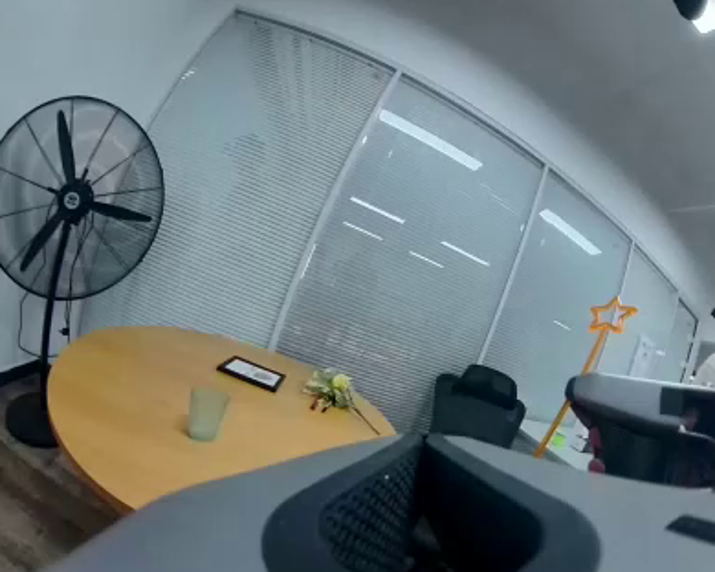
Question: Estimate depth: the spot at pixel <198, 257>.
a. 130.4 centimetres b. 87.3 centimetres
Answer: a. 130.4 centimetres

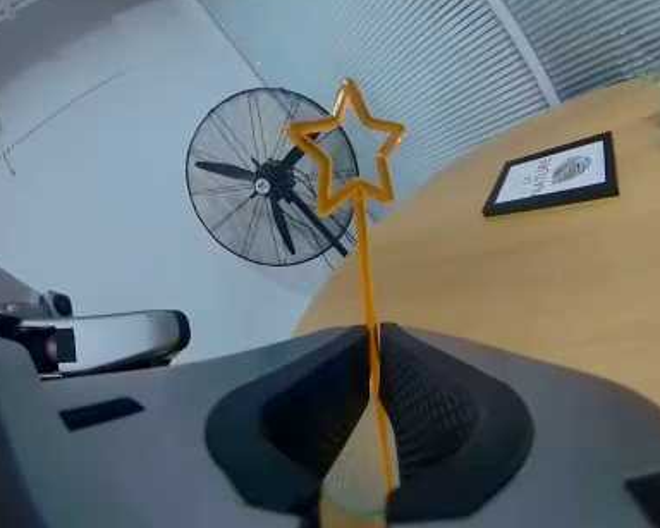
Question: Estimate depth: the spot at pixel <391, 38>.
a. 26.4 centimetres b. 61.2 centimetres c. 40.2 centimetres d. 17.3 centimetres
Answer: b. 61.2 centimetres

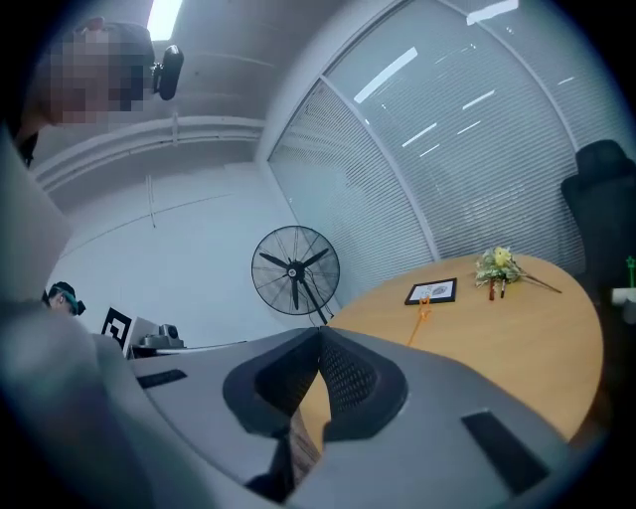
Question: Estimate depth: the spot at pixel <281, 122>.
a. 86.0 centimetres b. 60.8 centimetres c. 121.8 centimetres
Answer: c. 121.8 centimetres

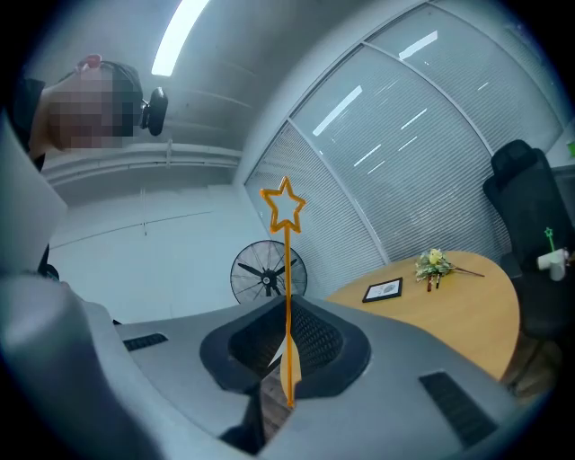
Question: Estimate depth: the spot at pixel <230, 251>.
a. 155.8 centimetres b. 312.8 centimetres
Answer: a. 155.8 centimetres

